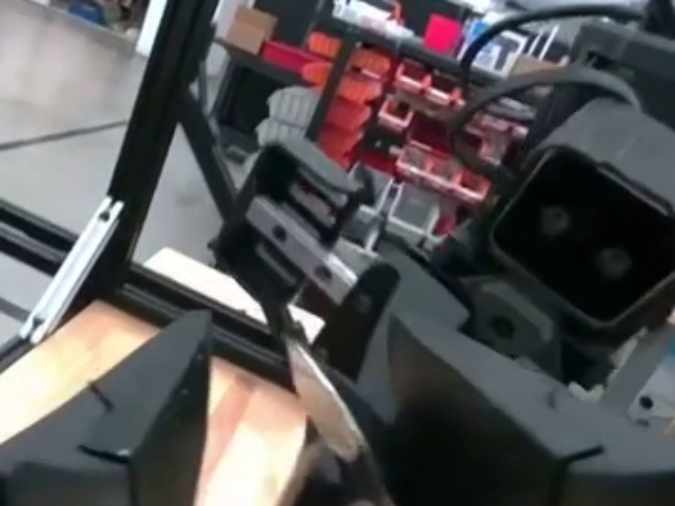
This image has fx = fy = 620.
From where the picture was taken, pixel (416, 84) is about 2.135 m away.
The depth of pixel (2, 307) is 1.892 m.
The camera depth at pixel (550, 110) is 0.227 m.
Taking pixel (444, 372) as the reference, pixel (245, 381) is farther away by 0.501 m.
The z-distance from the camera to pixel (315, 493) is 0.133 m.
The distance from pixel (2, 307) to pixel (550, 110) is 2.058 m.
Pixel (112, 218) is at a depth of 0.556 m.
Pixel (315, 493) and pixel (416, 84) sit about 2.115 m from each other.
